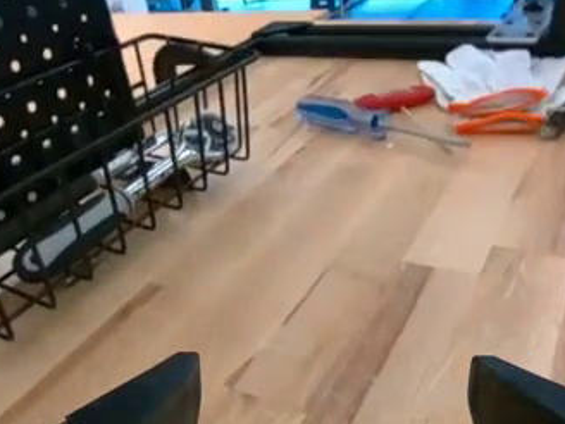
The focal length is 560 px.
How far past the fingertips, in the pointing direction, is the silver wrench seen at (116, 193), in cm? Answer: approximately 25.5 centimetres
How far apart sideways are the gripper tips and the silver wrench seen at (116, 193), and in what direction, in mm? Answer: left by 118 millimetres
